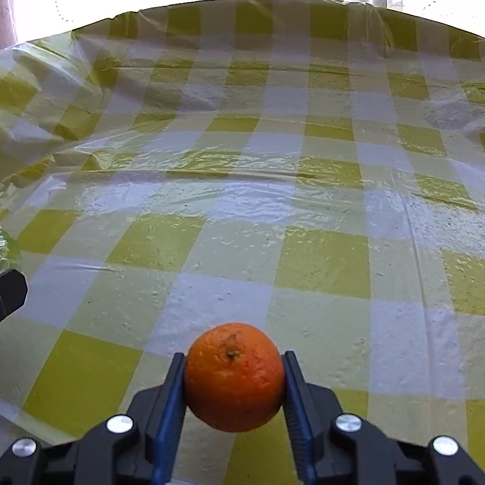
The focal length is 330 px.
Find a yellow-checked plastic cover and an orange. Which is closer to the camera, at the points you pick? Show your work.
Yellow-checked plastic cover: pixel (433, 216), depth ~ 22.2 cm
Orange: pixel (235, 369), depth ~ 9.7 cm
Comparison: 9.7 < 22.2
Closer: orange
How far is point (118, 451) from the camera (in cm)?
6.6
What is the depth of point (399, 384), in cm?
13.9
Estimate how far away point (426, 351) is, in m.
0.148
